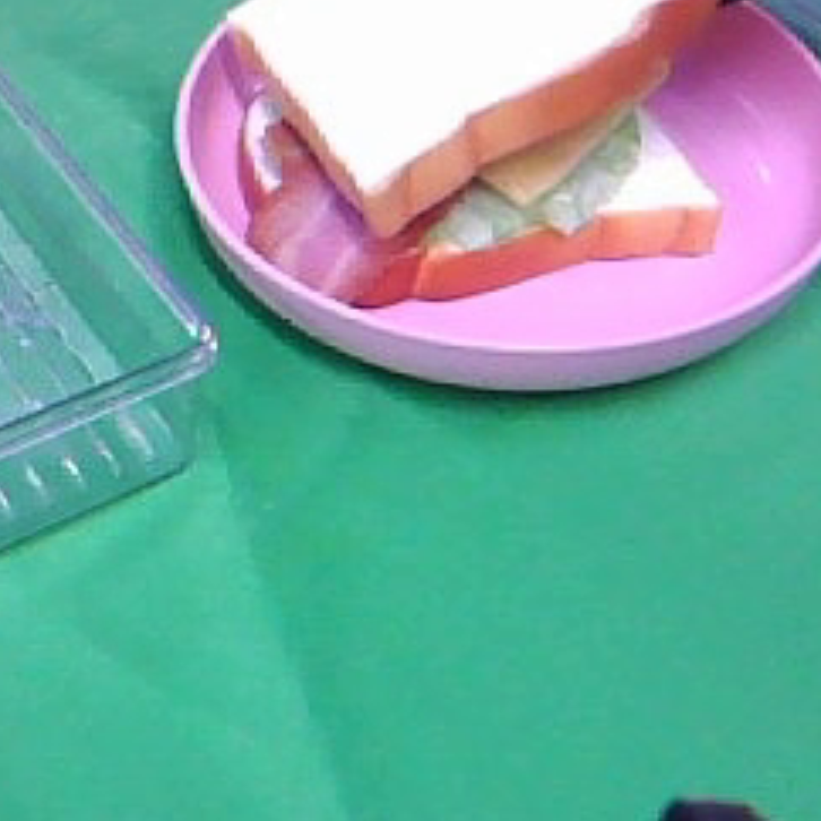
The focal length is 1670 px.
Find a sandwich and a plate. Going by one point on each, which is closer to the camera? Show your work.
Sandwich: pixel (449, 130), depth: about 46.9 cm
Plate: pixel (751, 103), depth: about 55.2 cm
Comparison: 46.9 < 55.2
Closer to the camera: sandwich
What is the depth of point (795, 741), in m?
0.414
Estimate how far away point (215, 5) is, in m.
0.619
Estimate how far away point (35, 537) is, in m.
0.457
